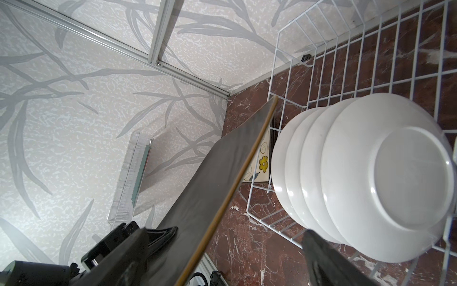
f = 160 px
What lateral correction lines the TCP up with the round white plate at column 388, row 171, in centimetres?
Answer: right: 18.3 centimetres
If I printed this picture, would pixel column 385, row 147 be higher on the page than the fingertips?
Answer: yes
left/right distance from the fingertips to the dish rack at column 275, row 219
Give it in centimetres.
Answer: right: 15.2 centimetres
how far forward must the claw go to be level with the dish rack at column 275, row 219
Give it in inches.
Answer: 9.9 inches
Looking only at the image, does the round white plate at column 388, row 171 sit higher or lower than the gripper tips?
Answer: higher
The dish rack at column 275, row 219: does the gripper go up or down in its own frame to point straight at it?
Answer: down
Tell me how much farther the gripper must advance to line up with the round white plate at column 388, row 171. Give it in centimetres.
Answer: 8.1 centimetres
